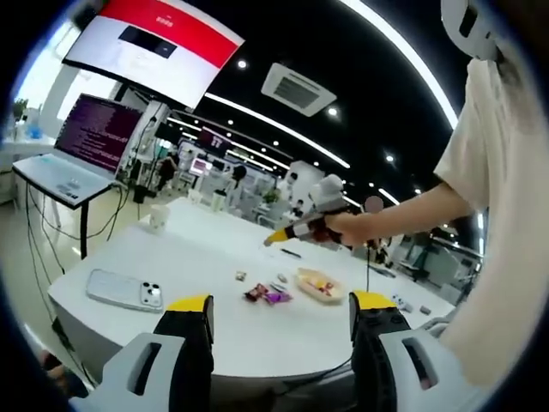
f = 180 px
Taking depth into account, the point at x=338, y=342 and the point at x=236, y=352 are 0.247 m apart.
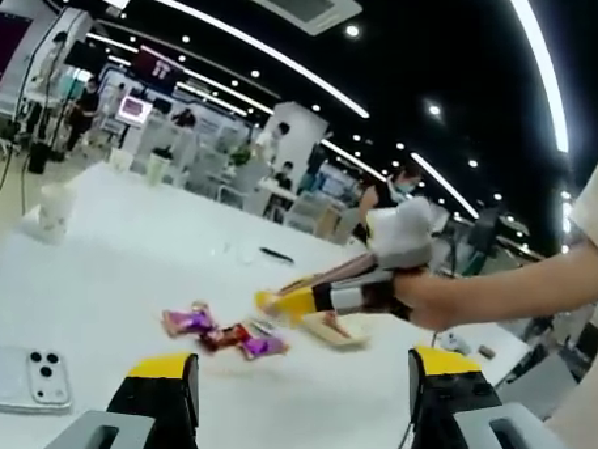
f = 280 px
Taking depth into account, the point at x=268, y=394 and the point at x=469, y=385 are 0.306 m apart.
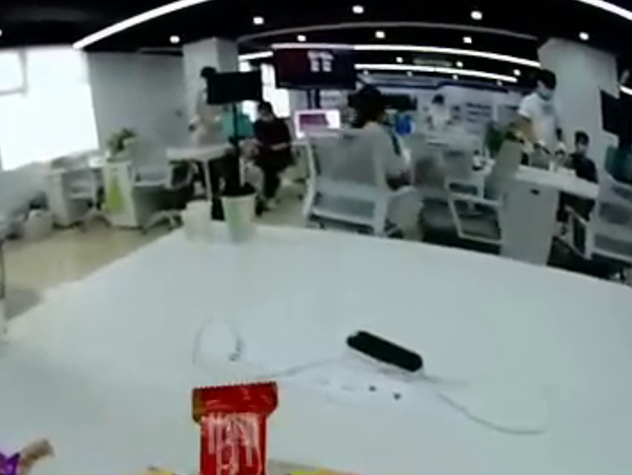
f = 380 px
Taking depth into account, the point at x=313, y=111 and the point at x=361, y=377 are 2.567 m apart.
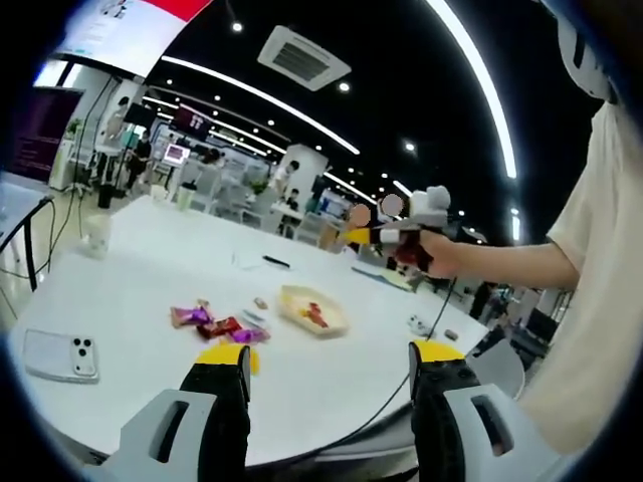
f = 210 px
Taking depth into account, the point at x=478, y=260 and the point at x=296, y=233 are 2.966 m apart.
